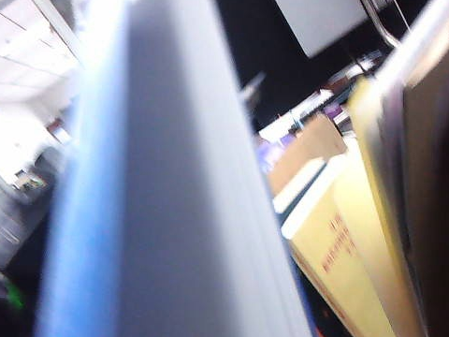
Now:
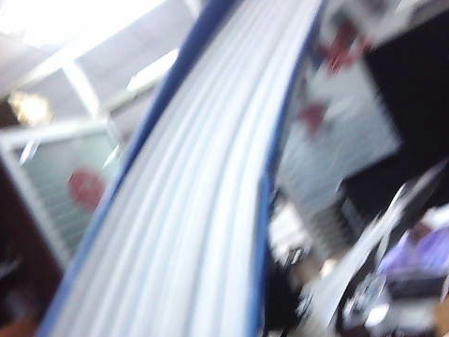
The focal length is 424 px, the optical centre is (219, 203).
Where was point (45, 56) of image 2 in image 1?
out of view
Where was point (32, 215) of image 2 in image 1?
out of view
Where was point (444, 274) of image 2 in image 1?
hidden
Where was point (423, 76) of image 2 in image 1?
out of view
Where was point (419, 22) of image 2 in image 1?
out of view
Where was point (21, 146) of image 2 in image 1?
out of view
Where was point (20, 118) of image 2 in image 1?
out of view
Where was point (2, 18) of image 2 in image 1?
out of view
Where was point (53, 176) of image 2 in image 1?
out of view
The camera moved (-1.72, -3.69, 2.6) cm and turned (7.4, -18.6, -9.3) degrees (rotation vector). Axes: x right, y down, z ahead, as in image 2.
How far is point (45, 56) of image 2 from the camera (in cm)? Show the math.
In image 1: out of view, so can't triangulate
Depth ≈ 316.3 cm
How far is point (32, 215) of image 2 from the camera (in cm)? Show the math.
In image 1: out of view, so can't triangulate
Depth ≈ 212.8 cm
